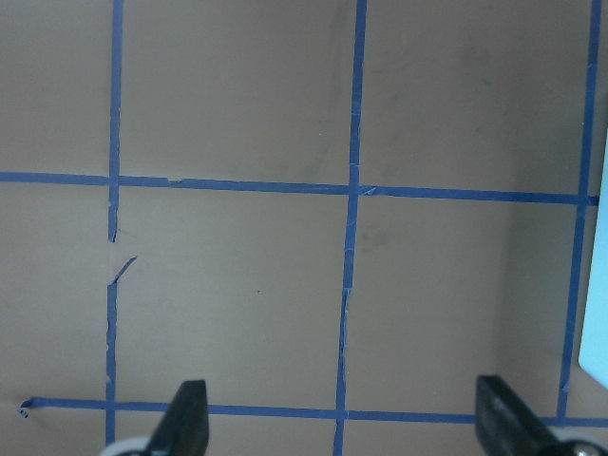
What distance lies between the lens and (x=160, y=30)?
43.9 centimetres

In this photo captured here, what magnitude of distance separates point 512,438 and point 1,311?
20.19 inches

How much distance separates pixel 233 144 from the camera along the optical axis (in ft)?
1.471

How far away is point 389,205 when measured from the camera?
454mm

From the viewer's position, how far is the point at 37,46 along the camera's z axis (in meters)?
0.440

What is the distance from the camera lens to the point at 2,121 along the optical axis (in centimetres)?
44.6

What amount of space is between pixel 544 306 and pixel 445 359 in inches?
4.69

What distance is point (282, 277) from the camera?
1.508 feet

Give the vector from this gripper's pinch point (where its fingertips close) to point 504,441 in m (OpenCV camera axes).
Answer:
(0.044, 0.001, -0.036)

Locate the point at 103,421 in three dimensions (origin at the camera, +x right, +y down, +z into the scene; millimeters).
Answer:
(-222, 211, 471)

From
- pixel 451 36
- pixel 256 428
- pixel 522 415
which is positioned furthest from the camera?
pixel 256 428

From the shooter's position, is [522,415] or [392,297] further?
[392,297]

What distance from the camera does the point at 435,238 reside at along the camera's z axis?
457 mm

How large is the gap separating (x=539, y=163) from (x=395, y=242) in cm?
16.8

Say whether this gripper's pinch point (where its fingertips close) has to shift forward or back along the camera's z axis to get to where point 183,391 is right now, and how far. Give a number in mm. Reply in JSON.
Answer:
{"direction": "back", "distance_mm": 24}

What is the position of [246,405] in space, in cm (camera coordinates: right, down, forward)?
(-6.8, 19.3, 47.0)

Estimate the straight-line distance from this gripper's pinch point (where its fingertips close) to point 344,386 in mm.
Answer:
330

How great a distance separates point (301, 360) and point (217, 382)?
0.093 metres

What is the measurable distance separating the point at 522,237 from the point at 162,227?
0.375 m

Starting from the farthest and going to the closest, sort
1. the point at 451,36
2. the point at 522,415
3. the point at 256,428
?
the point at 256,428
the point at 451,36
the point at 522,415

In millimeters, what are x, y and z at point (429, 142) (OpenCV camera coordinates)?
(123, -84, 450)

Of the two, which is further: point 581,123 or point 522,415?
point 581,123

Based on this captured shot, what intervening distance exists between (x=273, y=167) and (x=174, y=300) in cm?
17.4

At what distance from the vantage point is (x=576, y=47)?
0.442 meters

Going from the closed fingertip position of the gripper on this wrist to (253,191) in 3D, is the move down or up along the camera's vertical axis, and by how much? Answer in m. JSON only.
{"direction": "up", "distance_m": 0.095}

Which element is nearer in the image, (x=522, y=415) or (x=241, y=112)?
(x=522, y=415)

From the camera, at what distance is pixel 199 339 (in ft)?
1.524
